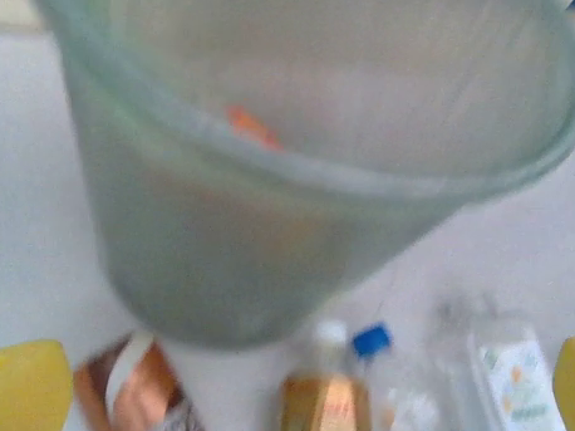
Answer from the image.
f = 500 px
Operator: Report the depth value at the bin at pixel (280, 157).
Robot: 5.7 inches
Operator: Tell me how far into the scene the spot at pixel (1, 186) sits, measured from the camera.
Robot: 16.0 inches
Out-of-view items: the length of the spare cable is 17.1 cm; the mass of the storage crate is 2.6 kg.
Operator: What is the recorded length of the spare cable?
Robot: The recorded length of the spare cable is 17.1 cm.
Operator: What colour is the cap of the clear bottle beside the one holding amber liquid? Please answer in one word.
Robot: Blue
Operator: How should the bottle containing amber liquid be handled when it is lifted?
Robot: Grip its body gently, keeping it upright
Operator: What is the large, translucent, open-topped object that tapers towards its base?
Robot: A plastic bin
